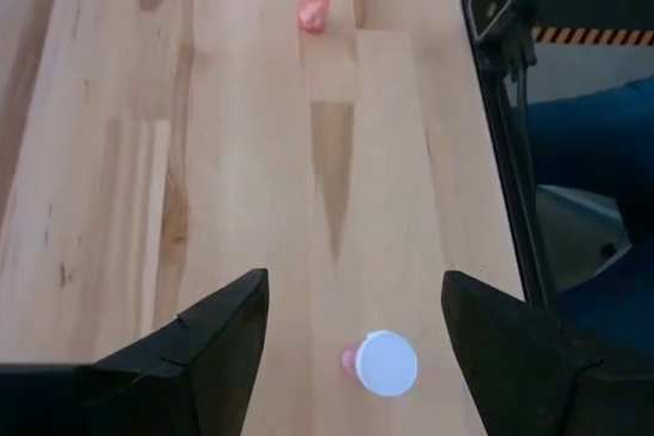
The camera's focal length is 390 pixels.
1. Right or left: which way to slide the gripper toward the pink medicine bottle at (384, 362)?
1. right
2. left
1
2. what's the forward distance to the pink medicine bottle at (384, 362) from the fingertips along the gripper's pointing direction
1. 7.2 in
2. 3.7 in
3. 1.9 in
3
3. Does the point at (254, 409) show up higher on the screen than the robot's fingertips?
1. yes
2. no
2
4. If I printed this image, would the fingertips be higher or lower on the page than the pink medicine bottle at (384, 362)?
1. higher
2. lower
1
